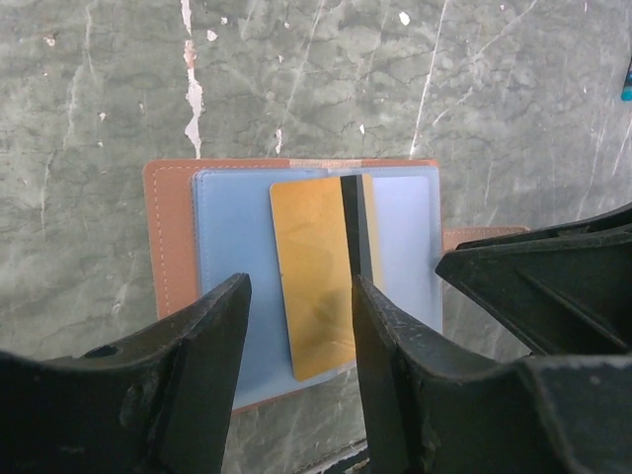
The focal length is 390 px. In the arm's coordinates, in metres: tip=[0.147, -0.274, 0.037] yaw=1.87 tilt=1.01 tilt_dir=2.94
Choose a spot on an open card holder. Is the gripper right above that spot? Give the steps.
Open card holder: at (229, 259)
Spot straight below the gripper: (291, 282)
Gap right in the image ≈ -0.026 m
Gap up in the image ≈ 0.011 m
Image right, in the arm's axes = (cos(yaw), sin(yaw)) = (cos(1.87), sin(1.87)) = (-0.295, 0.956)
Image up, in the arm's axes = (-sin(yaw), cos(yaw)) = (-0.956, -0.295)
Move = gap right × image right + gap up × image up = -0.026 × (-0.295, 0.956) + 0.011 × (-0.956, -0.295) = (-0.003, -0.028) m
Target = tip + move = (0.147, -0.274) + (-0.003, -0.028) = (0.144, -0.302) m
Distance to move = √((-0.003)² + (-0.028)²) = 0.028 m
Lined up (within 0.02 m)? 0.028 ≥ 0.02, so no
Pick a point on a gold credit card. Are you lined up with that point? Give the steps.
Gold credit card: at (311, 259)
Spot straight below the gripper: (291, 282)
Gap right in the image ≈ 0.009 m
Gap up in the image ≈ 0.010 m
Image right, in the arm's axes = (cos(yaw), sin(yaw)) = (cos(1.87), sin(1.87)) = (-0.295, 0.956)
Image up, in the arm's axes = (-sin(yaw), cos(yaw)) = (-0.956, -0.295)
Move = gap right × image right + gap up × image up = 0.009 × (-0.295, 0.956) + 0.010 × (-0.956, -0.295) = (-0.012, 0.006) m
Target = tip + move = (0.147, -0.274) + (-0.012, 0.006) = (0.135, -0.268) m
Distance to move = √((-0.012)² + 0.006²) = 0.013 m
Lined up (within 0.02 m)? 0.013 < 0.02, so yes
